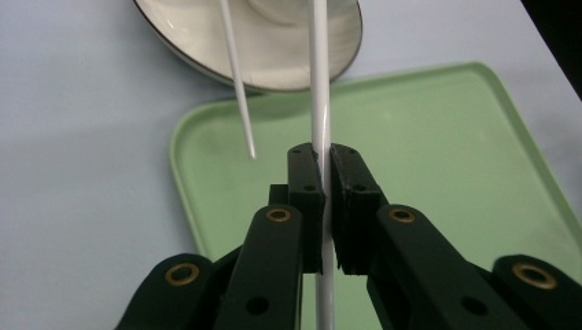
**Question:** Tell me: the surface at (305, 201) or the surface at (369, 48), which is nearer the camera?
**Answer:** The surface at (305, 201)

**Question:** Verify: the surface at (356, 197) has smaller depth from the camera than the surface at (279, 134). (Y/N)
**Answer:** Y

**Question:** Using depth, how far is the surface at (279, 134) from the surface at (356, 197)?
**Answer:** 14.3 cm

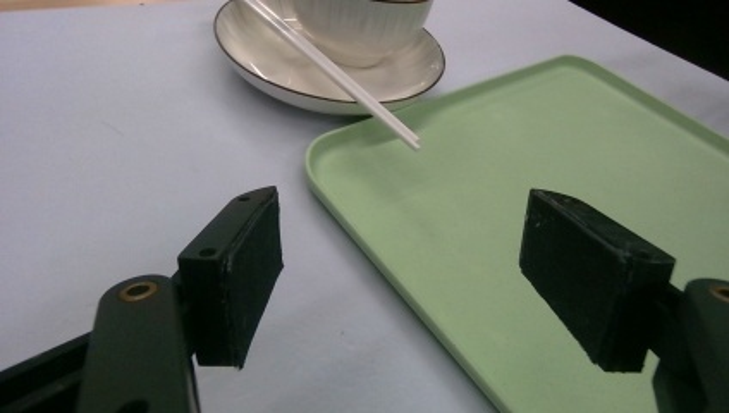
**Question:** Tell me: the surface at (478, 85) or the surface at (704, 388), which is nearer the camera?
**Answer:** The surface at (704, 388)

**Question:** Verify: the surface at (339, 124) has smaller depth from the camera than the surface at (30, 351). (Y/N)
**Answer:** N

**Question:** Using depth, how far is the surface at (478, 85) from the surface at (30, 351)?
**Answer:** 33.6 cm

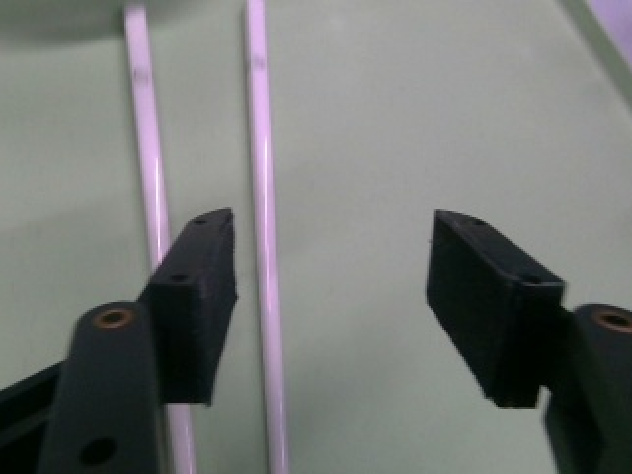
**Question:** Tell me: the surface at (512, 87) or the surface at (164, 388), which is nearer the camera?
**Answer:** The surface at (164, 388)

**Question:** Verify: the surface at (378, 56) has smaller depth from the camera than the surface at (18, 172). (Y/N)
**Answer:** N

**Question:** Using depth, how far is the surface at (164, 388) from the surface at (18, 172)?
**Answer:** 8.8 cm

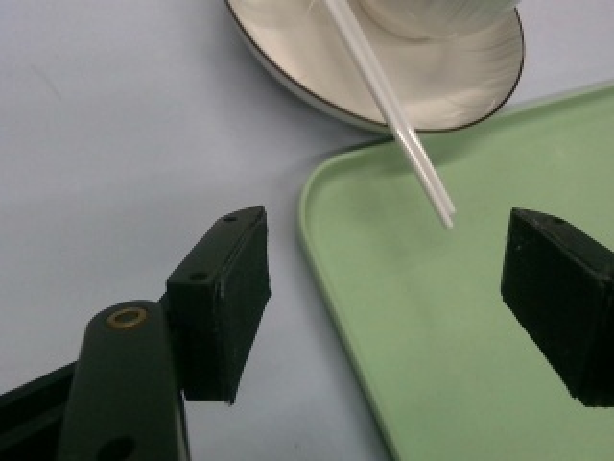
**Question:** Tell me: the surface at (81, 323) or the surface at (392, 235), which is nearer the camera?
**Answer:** The surface at (81, 323)

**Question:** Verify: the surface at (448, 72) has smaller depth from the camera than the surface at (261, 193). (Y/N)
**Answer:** N

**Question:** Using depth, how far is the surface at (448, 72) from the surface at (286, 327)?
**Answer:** 17.7 cm

